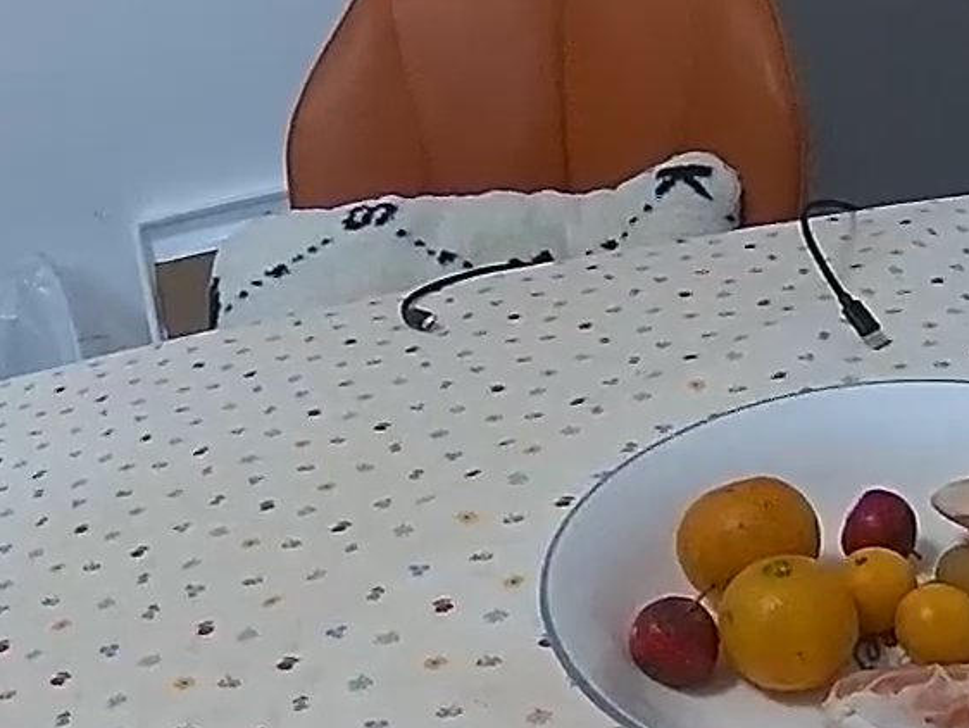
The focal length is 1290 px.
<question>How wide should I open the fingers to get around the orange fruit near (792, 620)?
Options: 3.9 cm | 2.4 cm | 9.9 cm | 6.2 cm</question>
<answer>3.9 cm</answer>
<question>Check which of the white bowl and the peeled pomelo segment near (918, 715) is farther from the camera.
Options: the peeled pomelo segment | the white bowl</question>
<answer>the white bowl</answer>
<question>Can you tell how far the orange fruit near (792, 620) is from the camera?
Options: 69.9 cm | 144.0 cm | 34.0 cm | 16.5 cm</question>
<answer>34.0 cm</answer>
